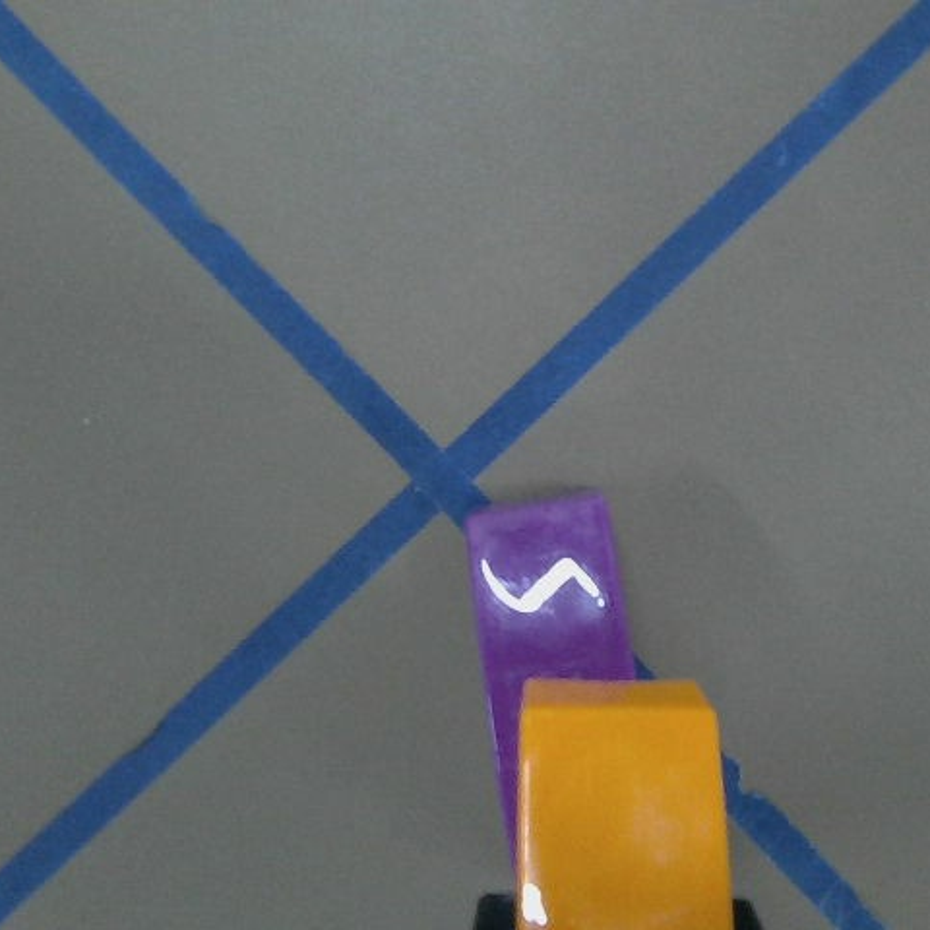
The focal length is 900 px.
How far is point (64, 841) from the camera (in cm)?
21.7
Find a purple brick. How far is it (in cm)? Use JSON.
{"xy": [547, 586], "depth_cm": 18.7}
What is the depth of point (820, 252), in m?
0.21
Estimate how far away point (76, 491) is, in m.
0.21
